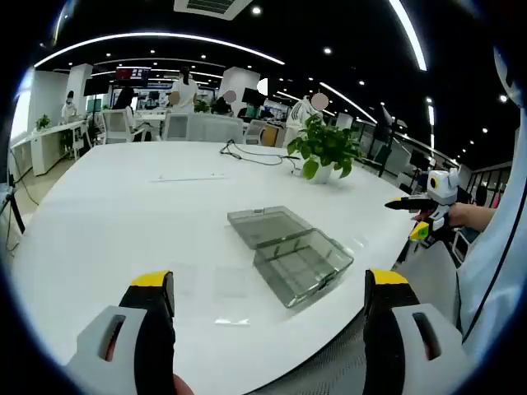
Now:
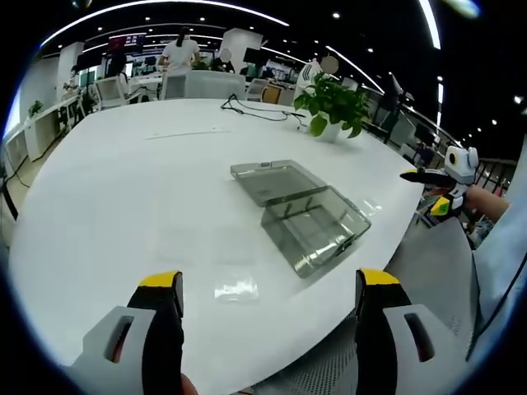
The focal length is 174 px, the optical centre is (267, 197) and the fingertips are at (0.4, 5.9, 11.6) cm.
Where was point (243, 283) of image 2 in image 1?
[236, 313]
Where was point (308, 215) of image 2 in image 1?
[296, 255]
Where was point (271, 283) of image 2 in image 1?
[260, 313]
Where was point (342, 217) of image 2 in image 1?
[328, 255]
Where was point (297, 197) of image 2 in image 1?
[286, 240]
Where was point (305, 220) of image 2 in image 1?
[293, 260]
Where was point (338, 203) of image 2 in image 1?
[324, 243]
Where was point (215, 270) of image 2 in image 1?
[211, 302]
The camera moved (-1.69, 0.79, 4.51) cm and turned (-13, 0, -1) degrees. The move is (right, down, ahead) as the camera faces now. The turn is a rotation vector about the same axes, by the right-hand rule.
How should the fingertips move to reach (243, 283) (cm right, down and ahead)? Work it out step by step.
In image 1: (236, 313)
Lens distortion: too large to triangulate
Depth by eye ≈ 19.0 cm
Right of the camera ≈ -2.9 cm
Down from the camera ≈ 10.4 cm
From the fingertips = (right, down, depth) - fingertips = (-2.9, 10.4, 19.0) - (0.4, 5.9, 11.6) = (-3.3, 4.5, 7.4) cm
Between the fingers? no
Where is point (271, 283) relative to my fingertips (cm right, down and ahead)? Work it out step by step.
In image 1: (260, 313)
Lens distortion: too large to triangulate
Depth by eye ≈ 19.9 cm
Right of the camera ≈ 0.5 cm
Down from the camera ≈ 10.8 cm
From the fingertips = (right, down, depth) - fingertips = (0.5, 10.8, 19.9) - (0.4, 5.9, 11.6) = (0.1, 4.9, 8.3) cm
Between the fingers? no
